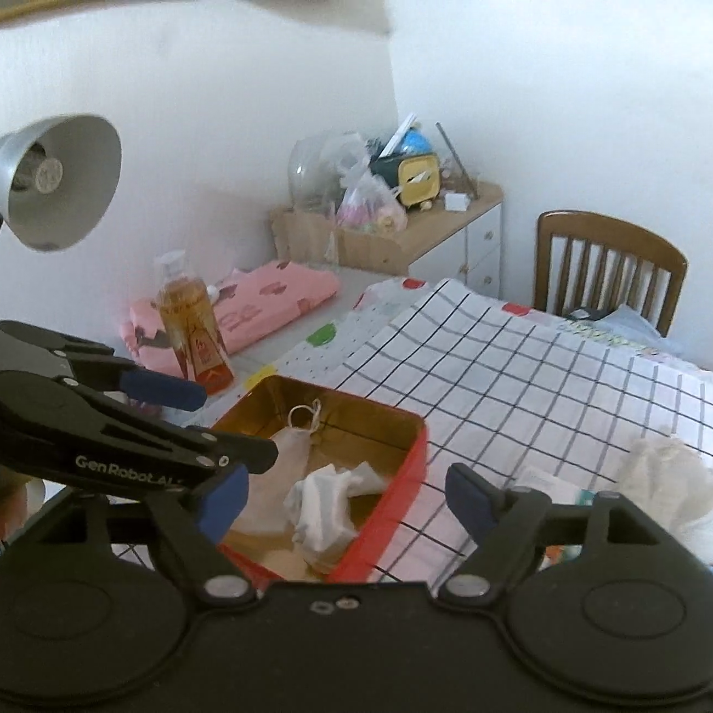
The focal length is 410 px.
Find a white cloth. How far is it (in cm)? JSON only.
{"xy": [316, 503], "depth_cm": 30.2}
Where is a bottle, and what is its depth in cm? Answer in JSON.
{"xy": [182, 300], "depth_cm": 44.3}
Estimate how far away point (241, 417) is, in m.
0.402
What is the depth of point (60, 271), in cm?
55.2
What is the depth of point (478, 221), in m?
0.969
